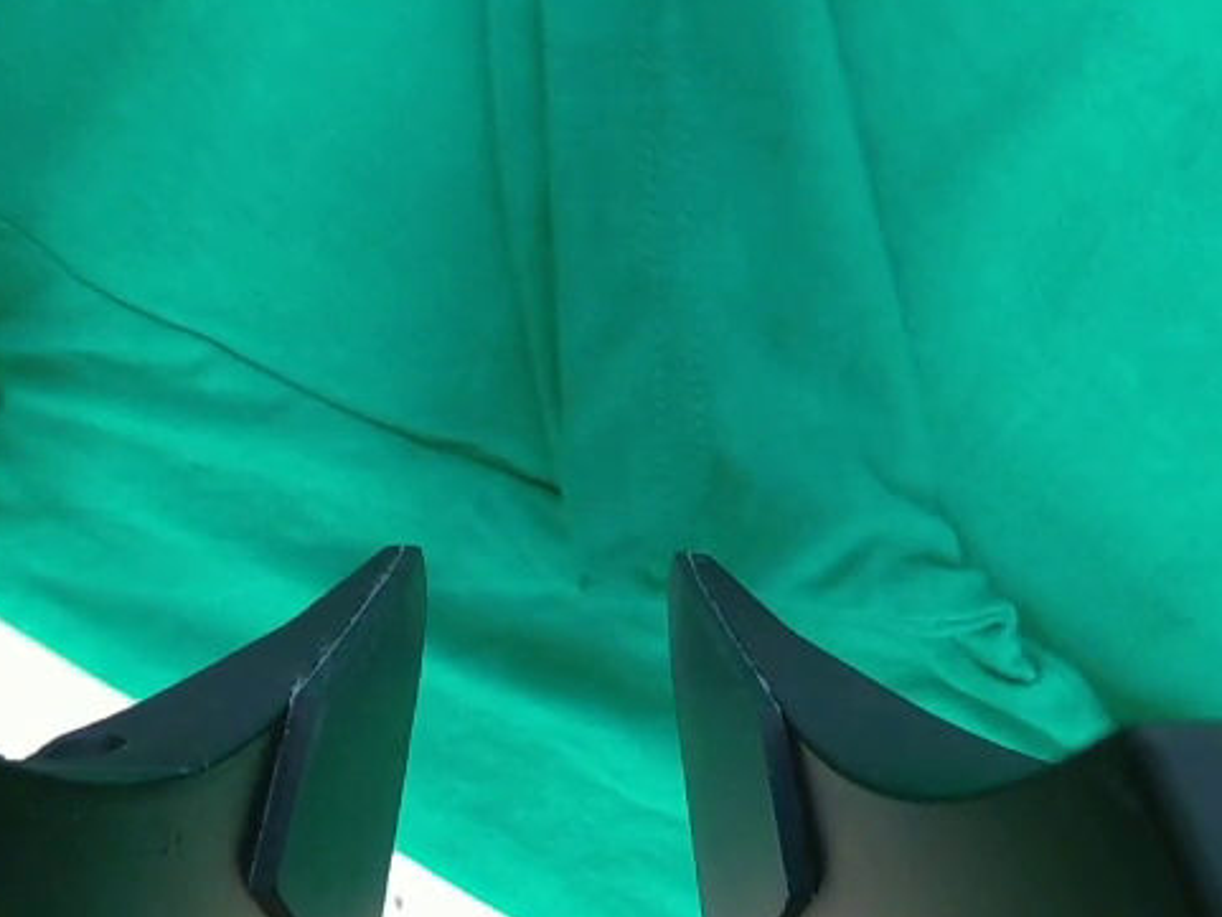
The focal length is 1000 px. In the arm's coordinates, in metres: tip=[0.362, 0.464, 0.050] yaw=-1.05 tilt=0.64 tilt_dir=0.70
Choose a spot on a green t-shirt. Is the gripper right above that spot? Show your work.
Green t-shirt: at (862, 224)
Spot straight below the gripper: (558, 528)
Gap right in the image ≈ 0.047 m
Gap up in the image ≈ 0.052 m
Image right, in the arm's axes = (cos(yaw), sin(yaw)) = (cos(-1.05), sin(-1.05)) = (0.498, -0.867)
Image up, in the arm's axes = (-sin(yaw), cos(yaw)) = (0.867, 0.498)
Move = gap right * image right + gap up * image up = 0.047 * (0.498, -0.867) + 0.052 * (0.867, 0.498) = (0.068, -0.015) m
New position = tip + move = (0.362, 0.464) + (0.068, -0.015) = (0.430, 0.449) m
Length of the move = sqrt(0.068^2 + (-0.015)^2) = 0.070 m
Lined up (within 0.02 m)? 0.070 >= 0.02, so no
